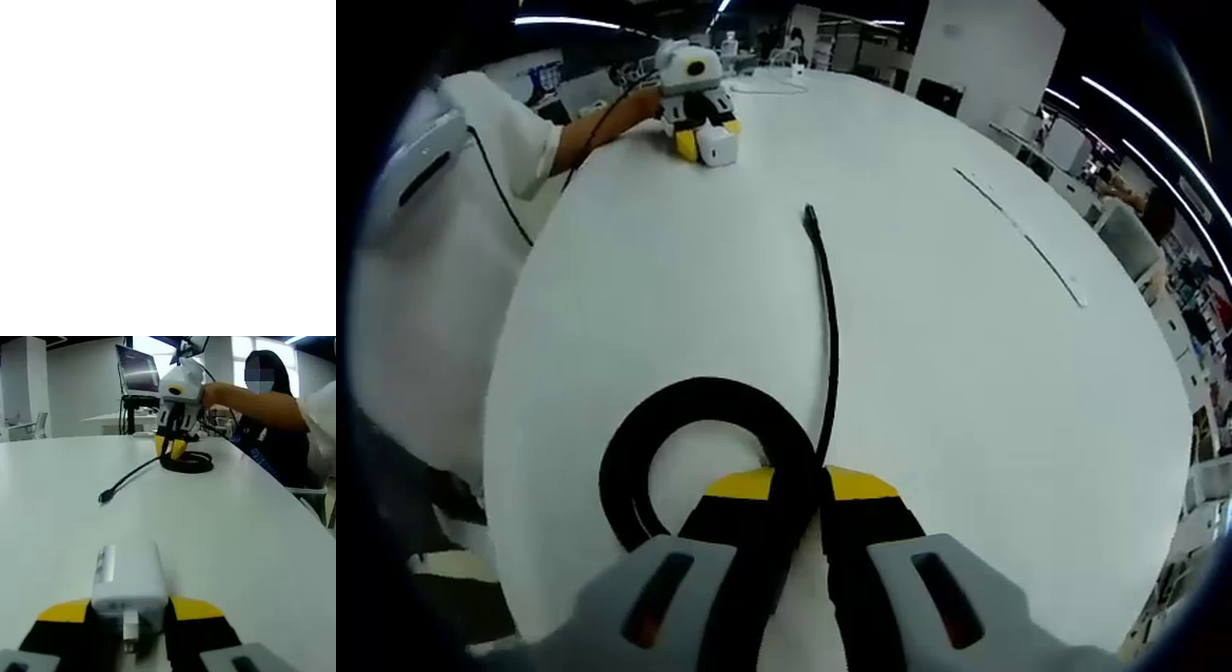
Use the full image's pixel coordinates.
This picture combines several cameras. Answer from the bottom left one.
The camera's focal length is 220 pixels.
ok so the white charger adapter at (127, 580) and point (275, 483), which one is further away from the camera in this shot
point (275, 483)
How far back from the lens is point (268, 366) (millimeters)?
roughly 754 millimeters
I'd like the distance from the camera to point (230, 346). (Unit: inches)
roughly 152.1 inches
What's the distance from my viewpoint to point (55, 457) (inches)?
roughly 18.9 inches
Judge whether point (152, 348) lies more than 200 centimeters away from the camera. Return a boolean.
true
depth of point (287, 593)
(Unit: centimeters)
roughly 13.5 centimeters
